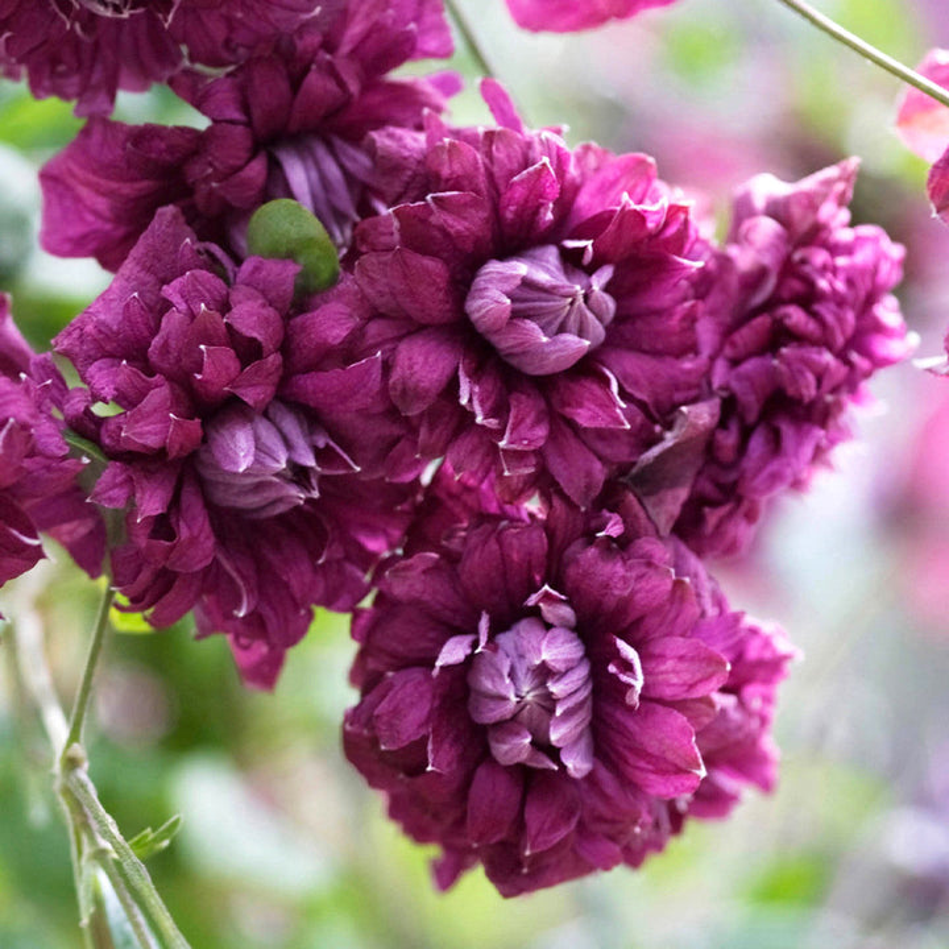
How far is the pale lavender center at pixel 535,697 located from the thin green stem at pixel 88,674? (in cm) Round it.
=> They're about 5 cm apart.
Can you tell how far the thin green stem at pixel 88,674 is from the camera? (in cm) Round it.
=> Its depth is about 28 cm.
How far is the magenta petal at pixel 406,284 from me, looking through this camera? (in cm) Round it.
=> Approximately 27 cm.
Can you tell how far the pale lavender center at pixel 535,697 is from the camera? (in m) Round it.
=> The depth is 0.27 m.
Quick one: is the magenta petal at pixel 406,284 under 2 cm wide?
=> yes
